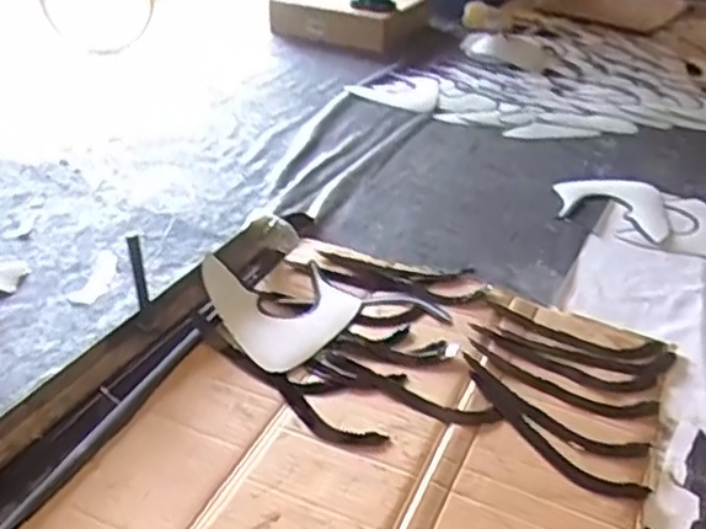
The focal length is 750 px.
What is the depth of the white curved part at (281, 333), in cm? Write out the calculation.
Edge pixels: (210, 302), (361, 302)
Actual size ≈ 17.8 cm
Apparent size = 361 − 210 = 151 px
Depth = focal length × actual size / apparent size = 750 × 17.8 / 151 = 88.4 cm
